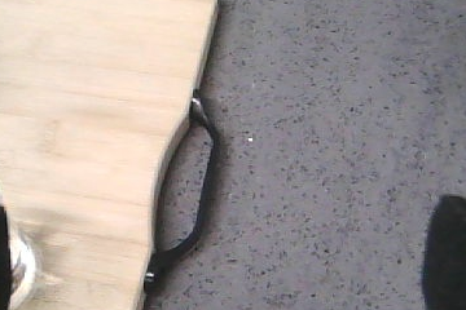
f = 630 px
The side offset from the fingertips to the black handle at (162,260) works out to twenty-nine millimetres to the left.
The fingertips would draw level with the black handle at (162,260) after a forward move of one hundred fifty-two millimetres.
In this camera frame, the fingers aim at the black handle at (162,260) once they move down.
